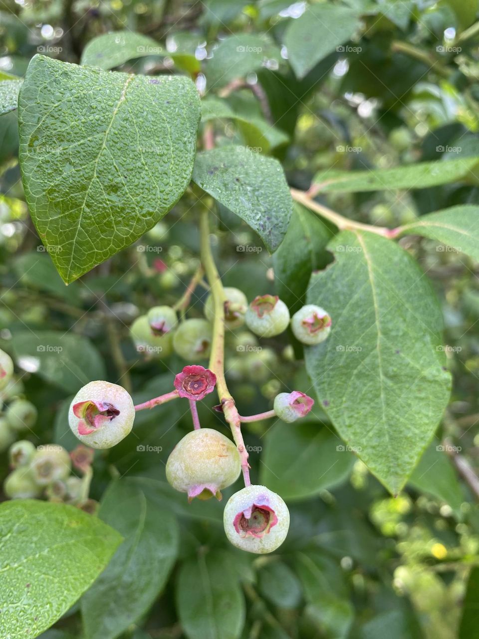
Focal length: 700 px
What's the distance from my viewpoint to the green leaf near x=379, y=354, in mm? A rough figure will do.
127 mm
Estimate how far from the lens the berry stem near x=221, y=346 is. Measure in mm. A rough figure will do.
118 mm
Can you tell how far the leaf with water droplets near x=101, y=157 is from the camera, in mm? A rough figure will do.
101 mm
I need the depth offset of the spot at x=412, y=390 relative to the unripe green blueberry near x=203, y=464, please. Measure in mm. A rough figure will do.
22 mm
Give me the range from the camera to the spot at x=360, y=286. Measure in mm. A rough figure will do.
134 mm
